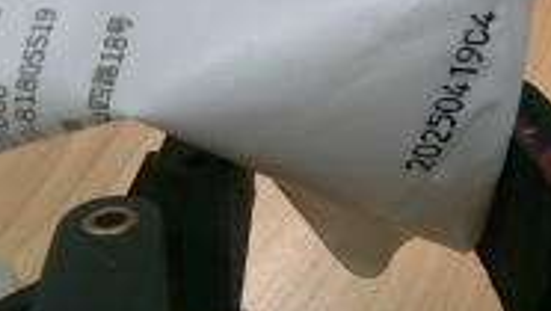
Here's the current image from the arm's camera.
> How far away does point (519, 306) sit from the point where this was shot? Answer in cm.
8.0 cm
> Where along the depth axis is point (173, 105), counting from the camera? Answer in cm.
6.1 cm
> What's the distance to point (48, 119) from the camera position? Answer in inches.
2.8 in
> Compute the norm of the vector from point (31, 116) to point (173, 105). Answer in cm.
2.1 cm
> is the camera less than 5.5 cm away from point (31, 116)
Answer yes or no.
No
